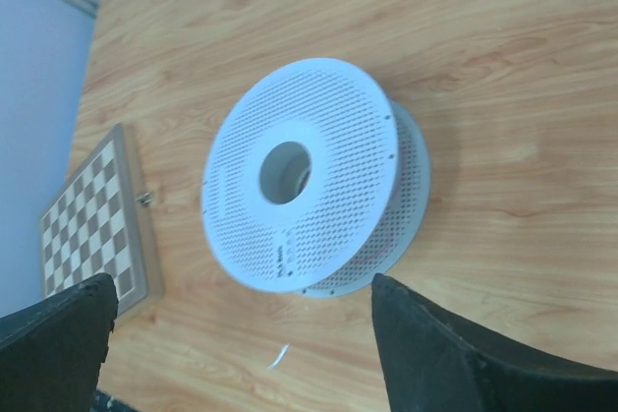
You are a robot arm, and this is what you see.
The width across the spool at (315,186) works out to 19.1 cm.
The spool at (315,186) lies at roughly 32.8 cm from the camera.
